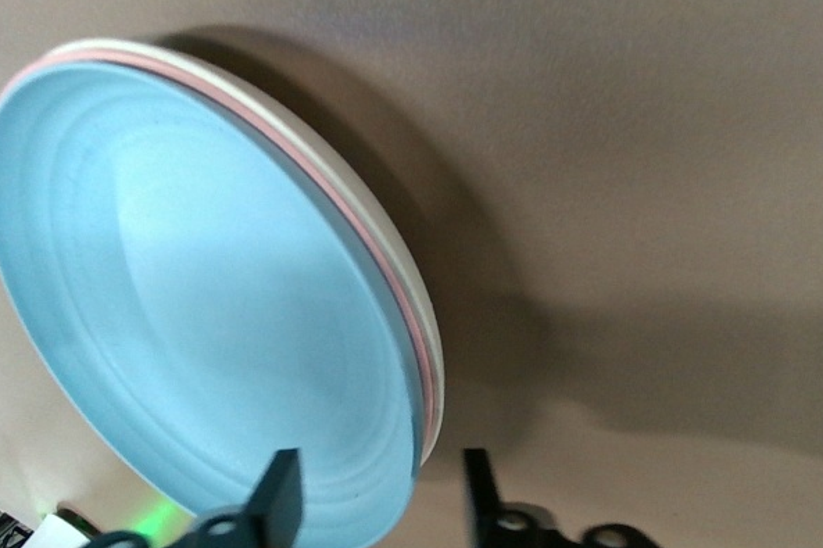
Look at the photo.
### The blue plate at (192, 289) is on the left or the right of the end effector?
left

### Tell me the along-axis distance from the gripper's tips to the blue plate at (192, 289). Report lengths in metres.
0.066 m

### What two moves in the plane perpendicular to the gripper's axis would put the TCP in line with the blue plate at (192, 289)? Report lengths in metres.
0.082 m to the left / 0.047 m up

